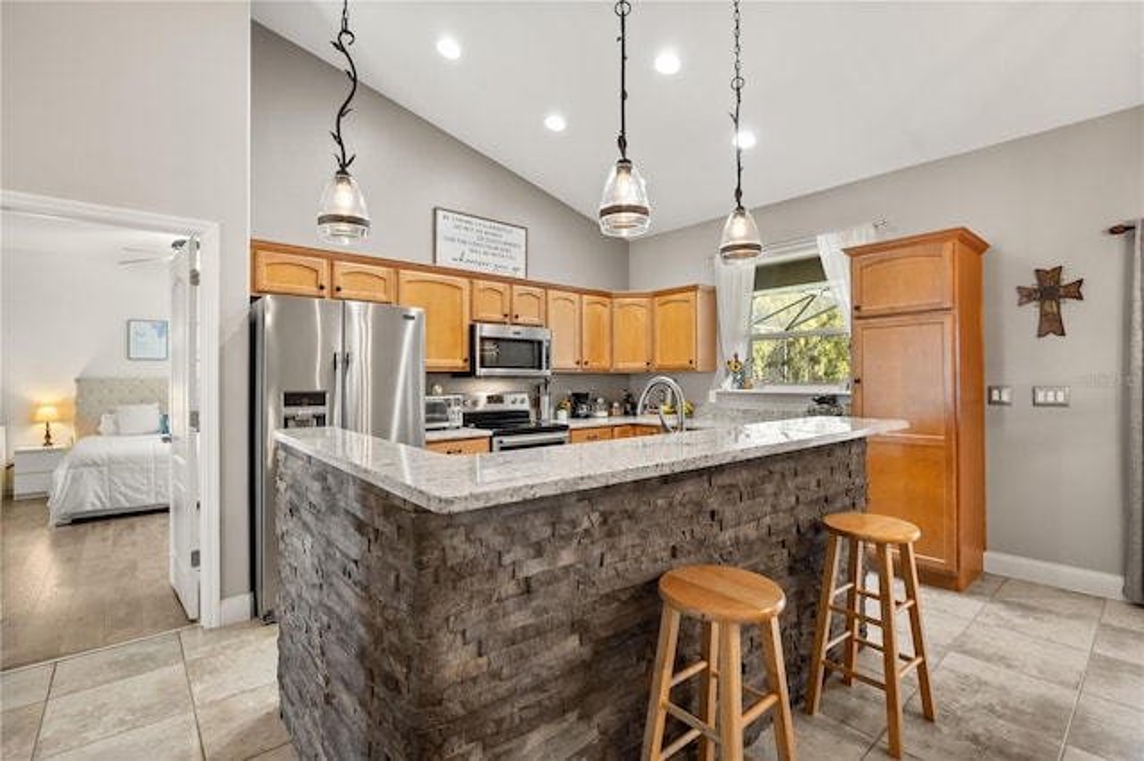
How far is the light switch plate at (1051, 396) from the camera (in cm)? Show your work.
Edge pixels: (1031, 396), (1070, 396)
Actual size: about 23.5 cm
Size in pixels = 1070 - 1031 = 39 px
Focal length: about 540 px
Depth = focal length * actual size / size in pixels = 540 * 23.5 / 39 = 325.4 cm
